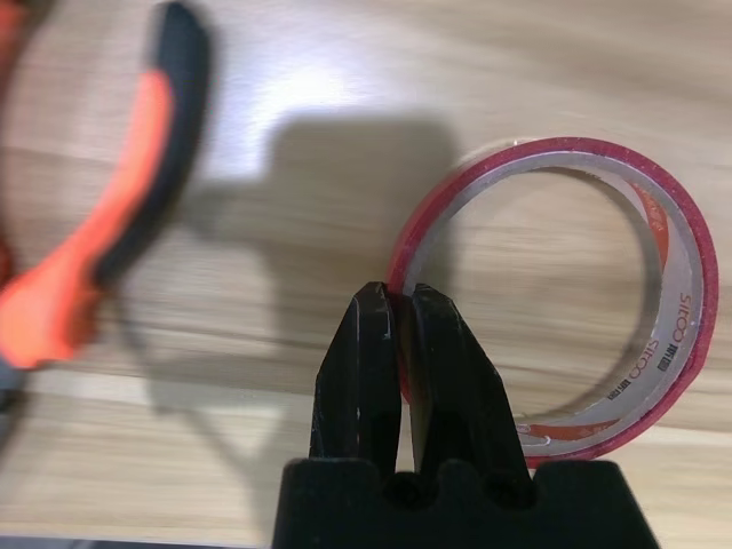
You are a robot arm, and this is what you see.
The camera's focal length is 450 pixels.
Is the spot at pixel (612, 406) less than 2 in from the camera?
No

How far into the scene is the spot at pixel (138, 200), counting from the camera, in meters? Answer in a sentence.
Measured from the camera, the spot at pixel (138, 200) is 0.120 m away.

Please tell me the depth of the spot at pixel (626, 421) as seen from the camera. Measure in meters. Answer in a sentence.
In camera coordinates, the spot at pixel (626, 421) has a depth of 0.137 m.

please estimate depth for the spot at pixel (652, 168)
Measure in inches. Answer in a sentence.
The camera is separated from the spot at pixel (652, 168) by 5.0 in.

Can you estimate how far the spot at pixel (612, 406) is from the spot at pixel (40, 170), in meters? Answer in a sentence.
distance from the spot at pixel (40, 170) to the spot at pixel (612, 406) is roughly 0.185 m

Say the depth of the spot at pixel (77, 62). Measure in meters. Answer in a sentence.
The spot at pixel (77, 62) appears at a camera distance of 0.122 m.

